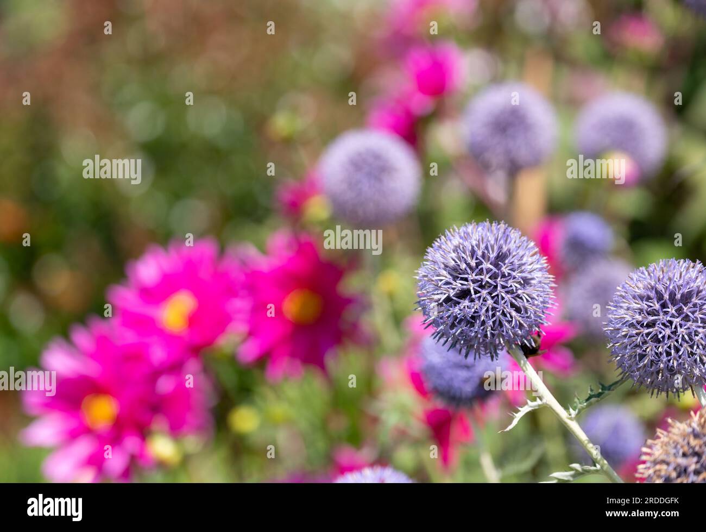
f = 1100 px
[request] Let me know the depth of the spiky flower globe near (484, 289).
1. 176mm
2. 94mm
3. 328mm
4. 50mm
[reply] 3
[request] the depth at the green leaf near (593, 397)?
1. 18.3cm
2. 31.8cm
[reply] 2
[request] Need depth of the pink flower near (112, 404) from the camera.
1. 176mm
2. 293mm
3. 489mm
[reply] 3
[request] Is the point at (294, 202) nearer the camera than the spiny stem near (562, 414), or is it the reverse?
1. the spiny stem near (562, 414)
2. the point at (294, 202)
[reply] 1
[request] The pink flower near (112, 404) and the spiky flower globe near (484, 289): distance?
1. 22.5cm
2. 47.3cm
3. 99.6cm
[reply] 1
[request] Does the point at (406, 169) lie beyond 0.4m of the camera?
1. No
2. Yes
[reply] 2
